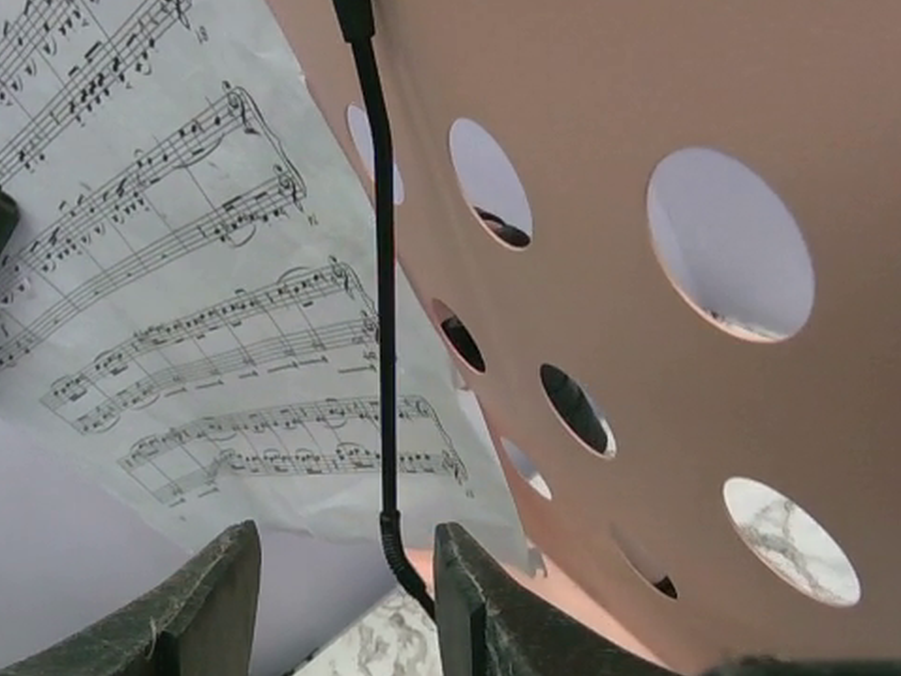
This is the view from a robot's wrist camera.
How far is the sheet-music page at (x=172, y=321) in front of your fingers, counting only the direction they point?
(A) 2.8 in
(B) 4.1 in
(B) 4.1 in
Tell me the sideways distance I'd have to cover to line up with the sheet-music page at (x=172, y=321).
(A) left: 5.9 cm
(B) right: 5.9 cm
(A) left: 5.9 cm
